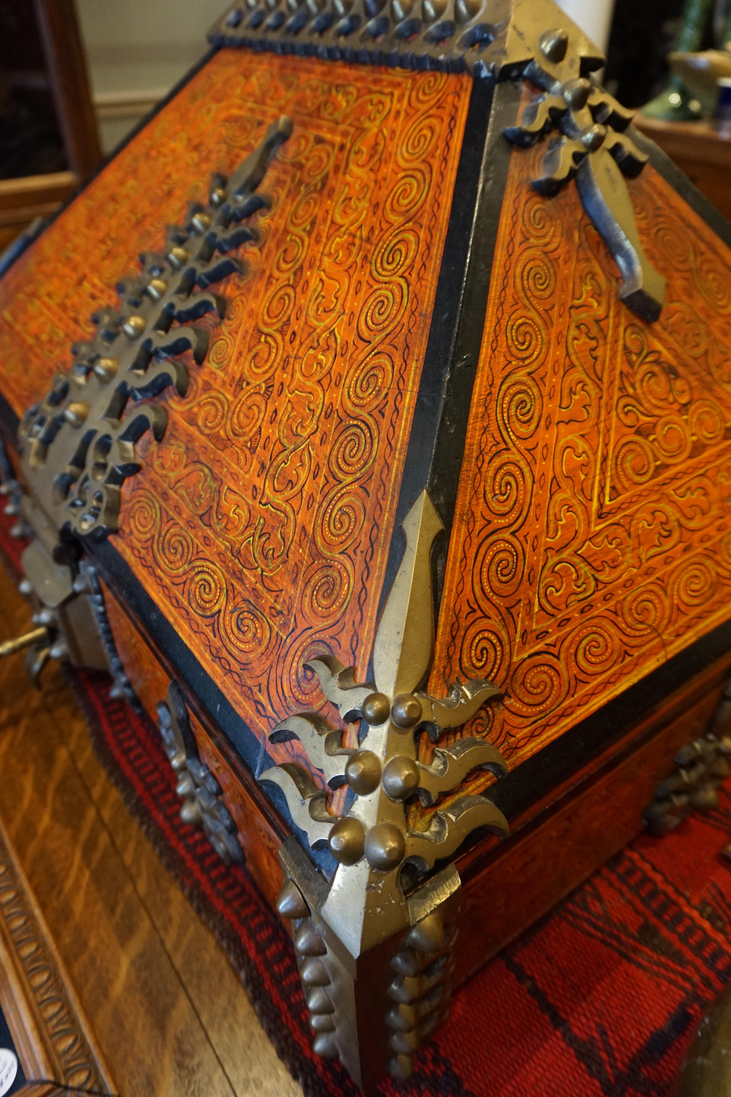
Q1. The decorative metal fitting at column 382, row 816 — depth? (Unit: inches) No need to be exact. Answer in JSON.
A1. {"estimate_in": 10}

